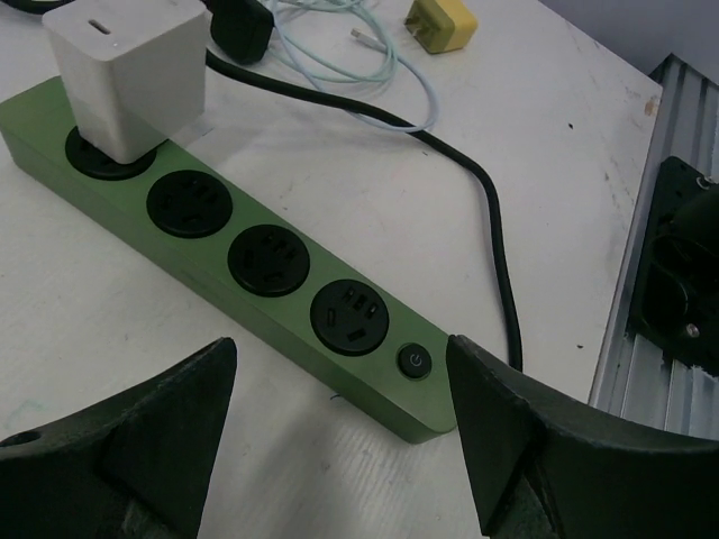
[request] xyz of the yellow-looking adapter relative to the camera, in inches, axes x right, y up, z backward.
[reply] [2.4, 7.7, -13.5]
[request] Give the power button's coordinates in the camera frame, in inches, with axes x right, y up, z backward.
[reply] [0.8, -1.5, -7.8]
[request] Measured from the camera, what are the coordinates of the socket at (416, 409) along x right, y up, z backward? Please use inches.
[reply] [0.8, -2.3, -7.5]
